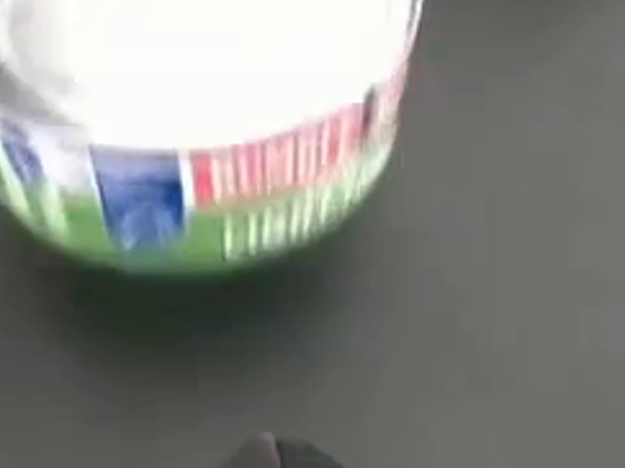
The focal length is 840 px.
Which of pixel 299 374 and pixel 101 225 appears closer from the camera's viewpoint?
pixel 101 225

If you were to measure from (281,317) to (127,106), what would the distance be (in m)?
0.06

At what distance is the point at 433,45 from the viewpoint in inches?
9.34

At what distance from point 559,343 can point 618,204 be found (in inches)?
1.67

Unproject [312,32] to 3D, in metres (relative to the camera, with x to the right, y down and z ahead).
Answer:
(-0.001, -0.037, 0.159)

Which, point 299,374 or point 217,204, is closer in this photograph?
point 217,204

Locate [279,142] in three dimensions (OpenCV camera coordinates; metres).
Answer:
(-0.006, -0.015, 0.147)

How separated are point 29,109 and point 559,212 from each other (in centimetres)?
12.7

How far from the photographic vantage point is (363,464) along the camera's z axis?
0.17 m

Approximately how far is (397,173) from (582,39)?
7.0 centimetres

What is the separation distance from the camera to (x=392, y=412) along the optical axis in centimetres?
17.7

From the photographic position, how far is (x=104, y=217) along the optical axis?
150 millimetres

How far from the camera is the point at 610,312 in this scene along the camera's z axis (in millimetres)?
195

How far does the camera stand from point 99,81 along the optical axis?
150 mm

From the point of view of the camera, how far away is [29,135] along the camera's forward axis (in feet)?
0.46

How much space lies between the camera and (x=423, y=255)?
0.20m

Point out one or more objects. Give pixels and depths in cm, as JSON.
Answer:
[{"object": "tin", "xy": [186, 75], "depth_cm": 15.2}]

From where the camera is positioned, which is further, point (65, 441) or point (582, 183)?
point (582, 183)
